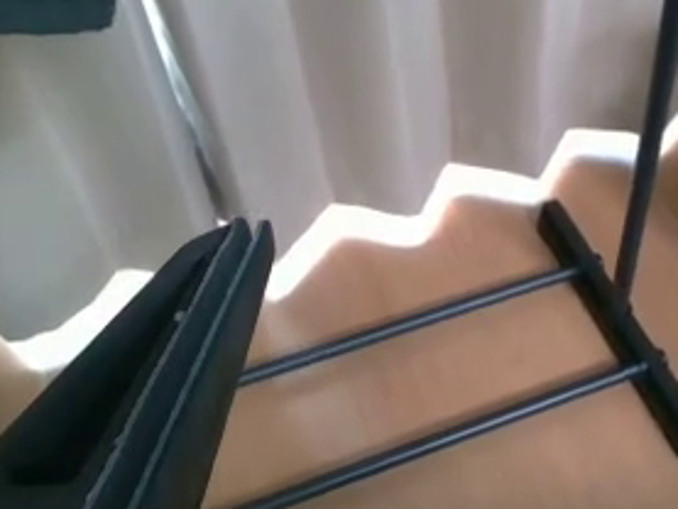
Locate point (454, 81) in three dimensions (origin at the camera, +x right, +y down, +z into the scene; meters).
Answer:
(0.151, -0.225, 1.047)

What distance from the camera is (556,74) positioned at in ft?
3.41

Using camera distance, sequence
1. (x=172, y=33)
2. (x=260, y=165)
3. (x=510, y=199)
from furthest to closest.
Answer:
(x=510, y=199) → (x=260, y=165) → (x=172, y=33)

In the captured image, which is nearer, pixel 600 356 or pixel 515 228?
pixel 600 356

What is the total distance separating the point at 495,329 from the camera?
995 millimetres

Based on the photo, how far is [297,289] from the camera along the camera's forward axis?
43.06 inches

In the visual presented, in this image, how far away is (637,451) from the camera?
0.85m

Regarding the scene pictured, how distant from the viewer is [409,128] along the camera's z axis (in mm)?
1007

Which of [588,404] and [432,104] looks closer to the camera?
[588,404]

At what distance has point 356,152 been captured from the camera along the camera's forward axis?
1.04 metres

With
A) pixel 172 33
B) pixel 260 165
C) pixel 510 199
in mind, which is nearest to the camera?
pixel 172 33

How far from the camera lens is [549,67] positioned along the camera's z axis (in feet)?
3.32

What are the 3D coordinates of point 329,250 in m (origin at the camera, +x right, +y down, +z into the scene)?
(-0.009, -0.005, 1.132)

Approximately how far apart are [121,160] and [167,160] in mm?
49

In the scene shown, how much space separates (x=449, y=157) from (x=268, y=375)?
0.41 m

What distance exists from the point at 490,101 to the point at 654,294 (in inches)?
13.17

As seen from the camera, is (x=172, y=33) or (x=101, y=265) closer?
(x=172, y=33)

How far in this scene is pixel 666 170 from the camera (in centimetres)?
115.1

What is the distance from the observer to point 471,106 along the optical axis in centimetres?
106.8

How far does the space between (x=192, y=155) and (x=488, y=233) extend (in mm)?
412

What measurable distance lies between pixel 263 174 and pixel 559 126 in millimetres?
435

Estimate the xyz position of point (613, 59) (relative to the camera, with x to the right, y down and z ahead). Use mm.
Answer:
(380, -273, 1080)

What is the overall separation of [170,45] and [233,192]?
0.20 meters
